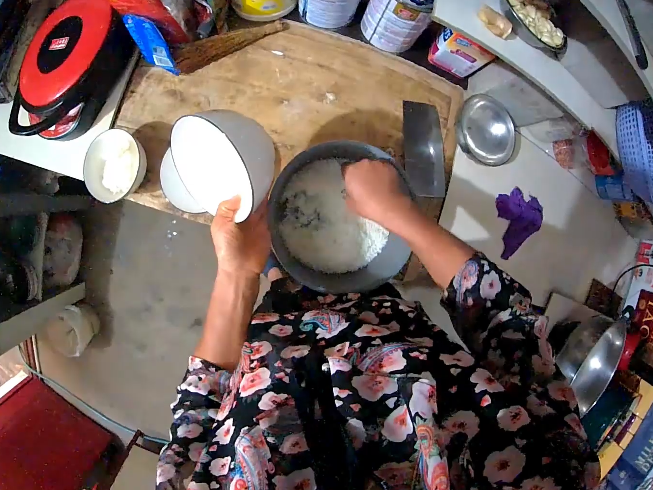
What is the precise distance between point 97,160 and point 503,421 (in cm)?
69.7

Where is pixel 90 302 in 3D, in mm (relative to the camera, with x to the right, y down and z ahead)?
(-1181, 306, 1110)

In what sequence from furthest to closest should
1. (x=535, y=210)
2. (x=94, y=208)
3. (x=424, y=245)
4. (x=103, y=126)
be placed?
1. (x=94, y=208)
2. (x=535, y=210)
3. (x=103, y=126)
4. (x=424, y=245)

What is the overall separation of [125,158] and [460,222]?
27.61 inches

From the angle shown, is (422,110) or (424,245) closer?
(424,245)

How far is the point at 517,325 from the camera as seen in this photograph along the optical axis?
254 millimetres

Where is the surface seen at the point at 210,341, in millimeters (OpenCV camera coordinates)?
(-138, 118, 324)

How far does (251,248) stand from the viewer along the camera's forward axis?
350 millimetres

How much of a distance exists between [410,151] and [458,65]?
22.9cm

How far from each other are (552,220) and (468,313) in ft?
1.74

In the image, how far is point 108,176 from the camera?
450 millimetres

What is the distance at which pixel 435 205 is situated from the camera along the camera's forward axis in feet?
1.91

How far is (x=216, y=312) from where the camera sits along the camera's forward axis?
330mm

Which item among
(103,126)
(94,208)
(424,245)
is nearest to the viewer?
(424,245)

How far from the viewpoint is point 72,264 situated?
3.482 feet

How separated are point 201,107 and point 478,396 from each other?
0.62 m

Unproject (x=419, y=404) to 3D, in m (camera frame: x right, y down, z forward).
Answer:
(0.066, 0.107, 0.171)

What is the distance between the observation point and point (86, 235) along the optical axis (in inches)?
43.05

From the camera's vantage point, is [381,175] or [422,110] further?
[422,110]

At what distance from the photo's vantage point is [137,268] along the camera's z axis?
3.773 ft

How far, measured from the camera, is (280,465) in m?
0.17

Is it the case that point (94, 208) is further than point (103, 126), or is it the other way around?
point (94, 208)

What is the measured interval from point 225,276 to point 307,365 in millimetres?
146
